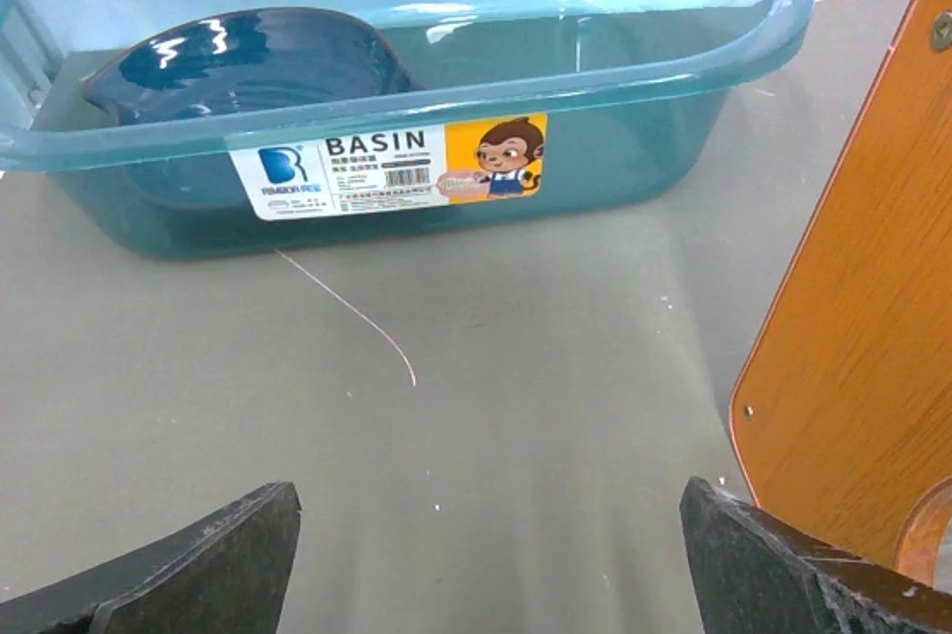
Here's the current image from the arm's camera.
Input: Am I to the right of the teal translucent plastic basin seen at [355, 103], meaning I should slide left? True or false?
Output: True
Input: Would moving the gripper 100 mm in its pointing direction leave it still before the teal translucent plastic basin seen at [355, 103]? True or false?
Output: True
